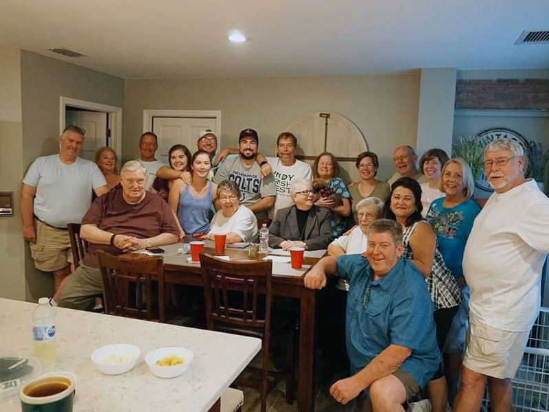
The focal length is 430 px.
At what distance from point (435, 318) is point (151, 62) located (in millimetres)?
3587

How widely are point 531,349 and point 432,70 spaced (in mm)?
2717

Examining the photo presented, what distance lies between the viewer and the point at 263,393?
241 cm

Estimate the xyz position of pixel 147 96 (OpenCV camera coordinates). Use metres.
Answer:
(-1.56, -1.34, 5.28)

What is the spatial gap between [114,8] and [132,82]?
2668 mm

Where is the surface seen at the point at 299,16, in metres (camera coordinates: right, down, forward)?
(0.16, -1.22, 2.74)

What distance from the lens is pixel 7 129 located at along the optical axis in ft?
13.0

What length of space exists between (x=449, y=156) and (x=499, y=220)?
2278 millimetres

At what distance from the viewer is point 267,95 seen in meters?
4.81

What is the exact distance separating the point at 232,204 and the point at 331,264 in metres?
1.13

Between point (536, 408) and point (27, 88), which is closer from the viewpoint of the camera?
point (536, 408)

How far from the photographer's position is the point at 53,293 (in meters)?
4.42

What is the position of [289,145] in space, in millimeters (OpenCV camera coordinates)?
(149, -582, 4087)

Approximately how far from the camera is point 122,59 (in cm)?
424

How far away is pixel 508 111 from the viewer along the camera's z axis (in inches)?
157

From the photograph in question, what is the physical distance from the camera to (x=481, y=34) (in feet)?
9.70

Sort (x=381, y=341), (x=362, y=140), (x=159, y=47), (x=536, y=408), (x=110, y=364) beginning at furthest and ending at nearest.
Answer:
(x=362, y=140) → (x=159, y=47) → (x=536, y=408) → (x=381, y=341) → (x=110, y=364)

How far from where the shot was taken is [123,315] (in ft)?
7.93

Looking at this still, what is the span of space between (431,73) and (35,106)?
12.4 feet

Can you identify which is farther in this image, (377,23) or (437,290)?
(377,23)

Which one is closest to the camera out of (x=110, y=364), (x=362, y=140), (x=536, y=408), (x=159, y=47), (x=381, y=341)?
(x=110, y=364)

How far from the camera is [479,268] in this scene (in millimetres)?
2006

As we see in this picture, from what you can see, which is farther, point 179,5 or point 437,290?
point 179,5
